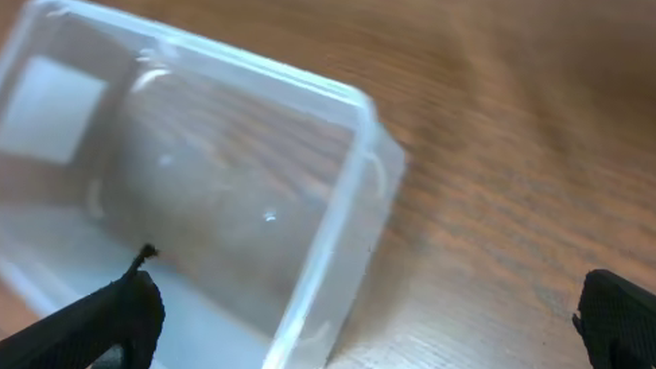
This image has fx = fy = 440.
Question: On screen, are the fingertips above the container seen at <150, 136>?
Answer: No.

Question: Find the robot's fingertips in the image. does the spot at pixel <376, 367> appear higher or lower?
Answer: The spot at pixel <376, 367> is lower in the image.

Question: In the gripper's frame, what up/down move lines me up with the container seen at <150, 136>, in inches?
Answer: Go 3.2 in down.

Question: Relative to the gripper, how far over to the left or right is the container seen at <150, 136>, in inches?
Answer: It comes to 7.7 in to the left.

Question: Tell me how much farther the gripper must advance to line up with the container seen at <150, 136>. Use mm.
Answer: Close to 283 mm.

